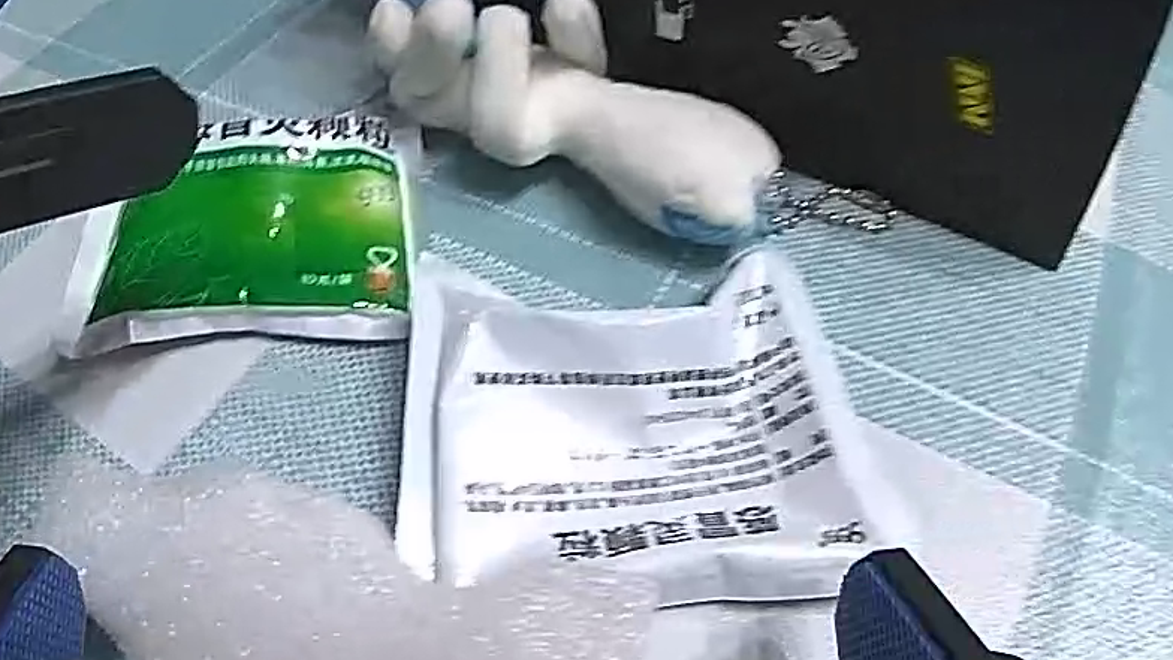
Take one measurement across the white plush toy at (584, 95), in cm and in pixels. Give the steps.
Actual span ≈ 8.9 cm
Edge pixels: (374, 7), (772, 175)
Span in pixels = √((772 - 374)² + (175 - 7)²) = 432 px
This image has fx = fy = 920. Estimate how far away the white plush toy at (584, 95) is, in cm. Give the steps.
Depth = focal length × actual span / span in pixels = 920 × 8.9 / 432 = 19.0 cm
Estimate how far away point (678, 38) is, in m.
0.186
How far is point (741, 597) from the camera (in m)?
0.134
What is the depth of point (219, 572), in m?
0.119
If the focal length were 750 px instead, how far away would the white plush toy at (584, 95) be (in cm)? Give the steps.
Depth = focal length × actual span / span in pixels = 750 × 8.9 / 432 = 15.5 cm
